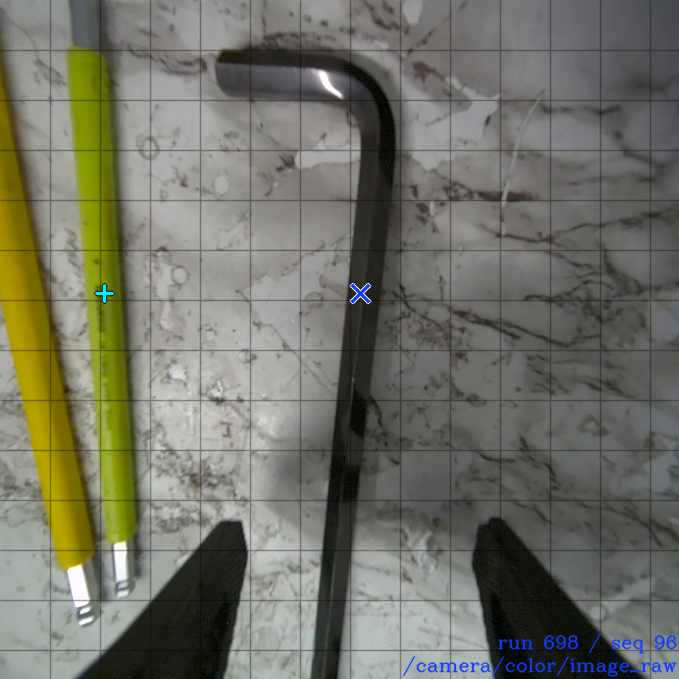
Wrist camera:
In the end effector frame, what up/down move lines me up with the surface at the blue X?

Go 2.1 inches up.

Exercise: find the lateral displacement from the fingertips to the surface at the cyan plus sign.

2.7 inches left or so.

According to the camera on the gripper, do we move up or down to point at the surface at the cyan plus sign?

Camera frame says up.

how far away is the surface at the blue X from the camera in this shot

Somewhere near 3.7 inches.

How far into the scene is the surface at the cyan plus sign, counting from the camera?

Looks like 3.9 inches.

